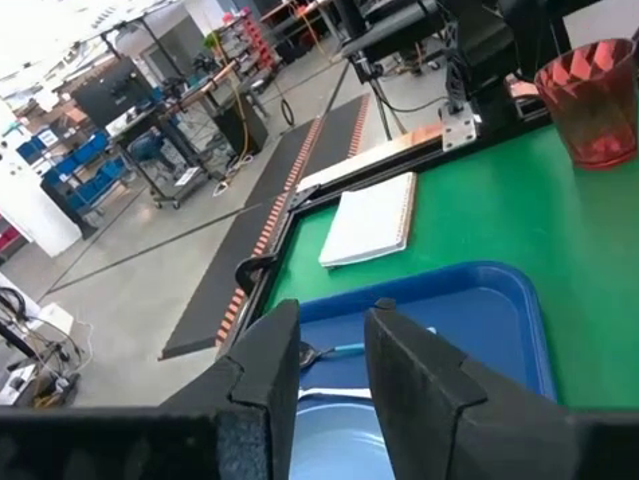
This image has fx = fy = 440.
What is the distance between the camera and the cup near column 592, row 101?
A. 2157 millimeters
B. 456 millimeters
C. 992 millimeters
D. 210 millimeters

B. 456 millimeters

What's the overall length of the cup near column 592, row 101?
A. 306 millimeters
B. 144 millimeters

B. 144 millimeters

